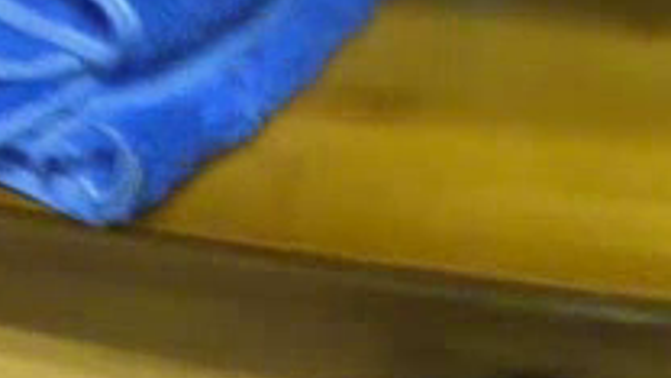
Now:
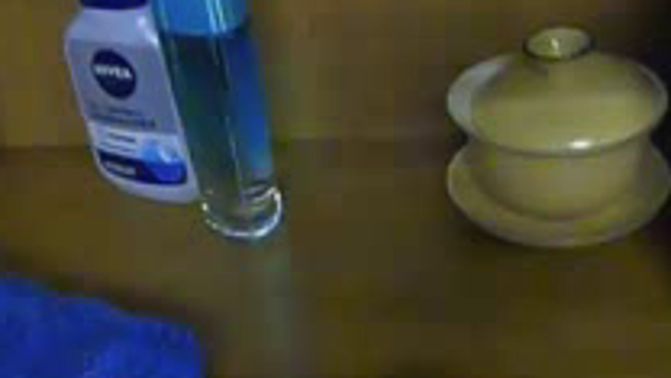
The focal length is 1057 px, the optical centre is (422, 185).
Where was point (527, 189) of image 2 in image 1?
out of view
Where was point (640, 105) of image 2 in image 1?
out of view
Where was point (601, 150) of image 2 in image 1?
out of view
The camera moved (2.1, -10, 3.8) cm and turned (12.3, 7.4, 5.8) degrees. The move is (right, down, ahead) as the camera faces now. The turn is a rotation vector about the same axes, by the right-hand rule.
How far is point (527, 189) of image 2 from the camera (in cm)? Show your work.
Same point in image 1: out of view, so can't triangulate
Depth by eye: about 38.4 cm
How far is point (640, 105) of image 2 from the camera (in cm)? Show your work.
Same point in image 1: out of view, so can't triangulate
Depth by eye: about 37.8 cm
